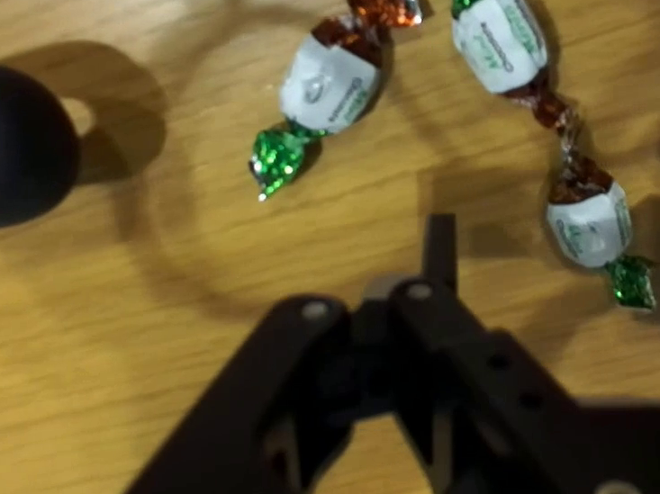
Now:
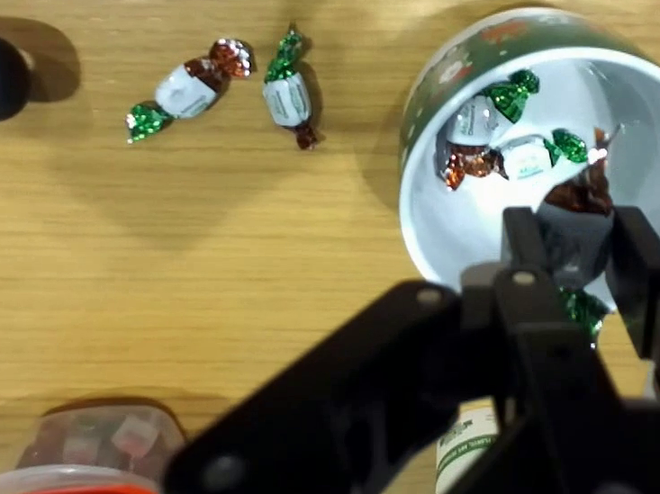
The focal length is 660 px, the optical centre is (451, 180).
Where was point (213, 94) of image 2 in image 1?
[373, 73]
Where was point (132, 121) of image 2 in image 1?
[259, 165]
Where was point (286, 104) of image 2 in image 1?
[505, 44]
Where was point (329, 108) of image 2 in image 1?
[572, 45]
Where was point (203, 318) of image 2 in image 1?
hidden
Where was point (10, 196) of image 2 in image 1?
[122, 342]
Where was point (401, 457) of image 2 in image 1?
on the gripper
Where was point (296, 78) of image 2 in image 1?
out of view
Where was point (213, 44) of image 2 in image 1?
out of view
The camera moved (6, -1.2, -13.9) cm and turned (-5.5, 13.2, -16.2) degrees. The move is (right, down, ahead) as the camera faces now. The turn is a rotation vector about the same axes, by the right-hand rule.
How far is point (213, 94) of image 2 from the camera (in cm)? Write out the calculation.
Same point in image 1: (373, 73)
Lens distortion: small
With the camera's turn undone = (373, 73) rotated by (5.5, -13.2, 16.2) degrees = (256, -41)
Shift in y = -41 − 94 = -135 px
Pixels from centre = -41 − 180 = -221 px
Depth = (focal length × move down − pixels from centre × move ahead) / shift = (660 × (-1.2) − (-221) × (-13.9)) / (-135) = (-792 − 3071.9) / (-135) = -3863.9 / (-135) = 28.6 cm
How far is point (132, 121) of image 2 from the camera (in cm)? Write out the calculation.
Same point in image 1: (259, 165)
Lens distortion: small
With the camera's turn undone = (259, 165) rotated by (5.5, -13.2, 16.2) degrees = (101, 15)
Shift in y = 15 − 121 = -106 px
Pixels from centre = 15 − 180 = -165 px
Depth = (focal length × move down − pixels from centre × move ahead) / shift = (660 × (-1.2) − (-165) × (-13.9)) / (-106) = (-792 − 2293.5) / (-106) = -3085.5 / (-106) = 29.1 cm
